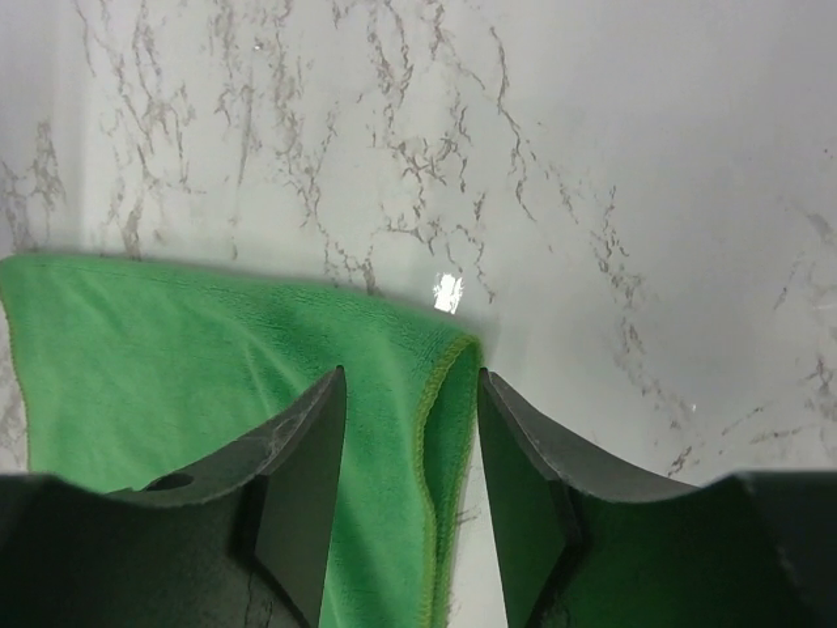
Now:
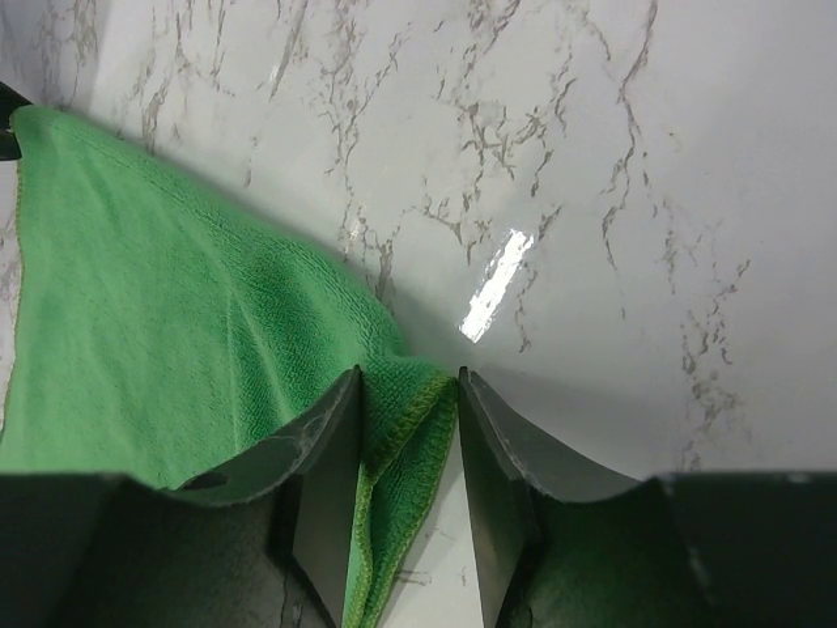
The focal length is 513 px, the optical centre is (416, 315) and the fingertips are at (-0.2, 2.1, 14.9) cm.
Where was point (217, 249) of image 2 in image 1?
[230, 309]
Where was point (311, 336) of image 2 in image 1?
[328, 351]
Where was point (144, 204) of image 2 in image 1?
[146, 302]
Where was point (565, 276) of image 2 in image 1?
[503, 238]
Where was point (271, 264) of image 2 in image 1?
[278, 306]
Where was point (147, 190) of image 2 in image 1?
[148, 288]
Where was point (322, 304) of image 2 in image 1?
[330, 322]
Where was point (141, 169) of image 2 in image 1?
[139, 272]
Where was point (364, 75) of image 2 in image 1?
[312, 146]
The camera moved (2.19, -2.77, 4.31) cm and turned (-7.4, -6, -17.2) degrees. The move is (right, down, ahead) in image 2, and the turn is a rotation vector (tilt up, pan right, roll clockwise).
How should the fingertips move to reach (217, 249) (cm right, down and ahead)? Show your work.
Same point in image 1: (230, 309)
Lens distortion: small
Without the rotation = (230, 309) rotated by (7.4, 6, 17.2) degrees = (305, 198)
Shift in x = 305 - 217 = 88 px
Pixels from centre = 305 - 416 = -111 px
Depth = (focal length × move right - pixels from centre × move ahead) / shift = (513 × 2.19 - (-111) × 4.31) / 88 = (1123.47 - (-478.41)) / 88 = 1601.88 / 88 = 18.2 cm
Right of the camera = (x - centre x) × depth / focal length = (217 - 416) × 18.2 / 513 = -7.1 cm
Down from the camera = (y - centre y) × depth / focal length = (249 - 315) × 18.2 / 513 = -2.3 cm
Offset = (right, down, depth) - fingertips = (-7.1, -2.3, 18.2) - (-0.2, 2.1, 14.9) = (-6.9, -4.4, 3.3) cm
Between the fingers? no
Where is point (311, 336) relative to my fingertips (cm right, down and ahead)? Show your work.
Same point in image 1: (328, 351)
Lens distortion: small
Without the rotation = (328, 351) rotated by (7.4, 6, 17.2) degrees = (385, 266)
Shift in x = 385 - 311 = 74 px
Pixels from centre = 385 - 416 = -31 px
Depth = (focal length × move right - pixels from centre × move ahead) / shift = (513 × 2.19 - (-31) × 4.31) / 74 = (1123.47 - (-133.61)) / 74 = 1257.08 / 74 = 17.0 cm
Right of the camera = (x - centre x) × depth / focal length = (311 - 416) × 17.0 / 513 = -3.5 cm
Down from the camera = (y - centre y) × depth / focal length = (336 - 315) × 17.0 / 513 = 0.7 cm
Offset = (right, down, depth) - fingertips = (-3.5, 0.7, 17.0) - (-0.2, 2.1, 14.9) = (-3.3, -1.4, 2.1) cm
Between the fingers? no
